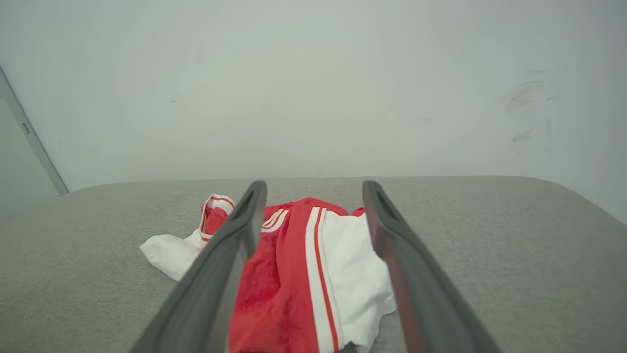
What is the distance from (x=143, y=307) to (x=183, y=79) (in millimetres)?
558

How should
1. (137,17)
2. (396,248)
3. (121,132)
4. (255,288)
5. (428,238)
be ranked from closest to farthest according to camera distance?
(396,248) → (255,288) → (428,238) → (137,17) → (121,132)

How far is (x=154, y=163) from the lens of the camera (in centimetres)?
74.1

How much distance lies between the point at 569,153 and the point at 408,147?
36.9 cm

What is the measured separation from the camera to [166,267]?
268 millimetres

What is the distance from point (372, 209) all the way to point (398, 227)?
0.52 inches

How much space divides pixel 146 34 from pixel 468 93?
0.782 m

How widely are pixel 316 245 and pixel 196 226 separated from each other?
21.7 centimetres

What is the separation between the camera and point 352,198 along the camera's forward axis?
386mm

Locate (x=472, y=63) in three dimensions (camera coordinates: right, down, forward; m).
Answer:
(0.339, -0.232, 0.490)

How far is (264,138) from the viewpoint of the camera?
2.105ft

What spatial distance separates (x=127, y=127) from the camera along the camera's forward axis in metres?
0.702

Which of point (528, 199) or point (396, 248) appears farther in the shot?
point (528, 199)

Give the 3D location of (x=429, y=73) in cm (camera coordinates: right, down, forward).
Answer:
(25.6, -22.0, 51.3)

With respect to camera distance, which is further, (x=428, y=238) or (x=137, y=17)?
(x=137, y=17)

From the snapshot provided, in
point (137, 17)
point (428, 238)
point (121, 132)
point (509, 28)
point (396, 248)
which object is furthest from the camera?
point (121, 132)

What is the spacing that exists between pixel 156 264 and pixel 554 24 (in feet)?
2.594

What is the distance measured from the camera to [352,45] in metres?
0.517

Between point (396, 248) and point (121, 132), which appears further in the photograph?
point (121, 132)

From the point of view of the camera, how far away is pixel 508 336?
184 millimetres

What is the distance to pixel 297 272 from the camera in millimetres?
205

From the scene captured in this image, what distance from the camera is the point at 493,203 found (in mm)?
346

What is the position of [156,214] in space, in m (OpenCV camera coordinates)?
(-0.264, 0.069, 0.400)
